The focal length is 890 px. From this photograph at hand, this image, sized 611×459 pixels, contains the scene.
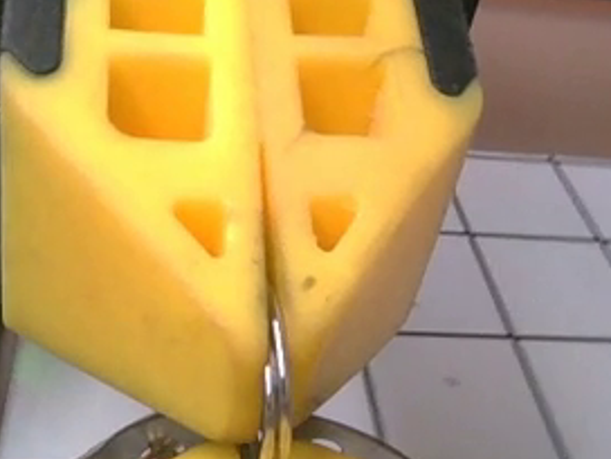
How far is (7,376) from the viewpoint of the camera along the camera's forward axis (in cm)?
47.2

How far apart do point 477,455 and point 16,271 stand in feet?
1.415

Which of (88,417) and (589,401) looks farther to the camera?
(589,401)

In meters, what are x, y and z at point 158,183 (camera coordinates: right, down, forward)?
(-0.014, -0.004, 0.081)

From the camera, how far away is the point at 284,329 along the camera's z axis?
79 millimetres

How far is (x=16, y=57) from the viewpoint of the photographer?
0.276 feet

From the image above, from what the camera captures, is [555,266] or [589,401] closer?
[589,401]

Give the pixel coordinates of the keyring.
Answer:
(279, 379)

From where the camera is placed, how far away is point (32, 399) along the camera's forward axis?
0.465 meters

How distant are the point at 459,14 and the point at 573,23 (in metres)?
0.697

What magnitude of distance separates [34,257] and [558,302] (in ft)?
1.799

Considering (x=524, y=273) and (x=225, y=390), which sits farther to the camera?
(x=524, y=273)

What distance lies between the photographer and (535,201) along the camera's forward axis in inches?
27.16

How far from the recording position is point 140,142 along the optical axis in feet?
0.272

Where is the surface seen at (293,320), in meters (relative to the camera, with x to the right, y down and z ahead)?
(-0.001, 0.008, 0.080)

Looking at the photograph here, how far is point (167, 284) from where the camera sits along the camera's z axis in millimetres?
79

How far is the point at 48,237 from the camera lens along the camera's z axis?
0.087 meters
